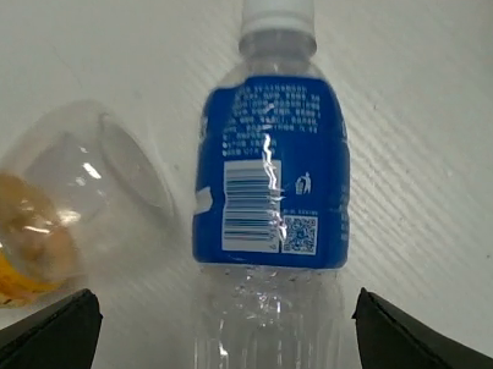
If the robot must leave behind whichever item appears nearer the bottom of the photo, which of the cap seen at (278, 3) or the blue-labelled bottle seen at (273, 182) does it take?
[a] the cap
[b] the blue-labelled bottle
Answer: a
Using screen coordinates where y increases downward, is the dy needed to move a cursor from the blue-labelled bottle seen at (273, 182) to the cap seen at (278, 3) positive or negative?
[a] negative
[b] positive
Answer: a
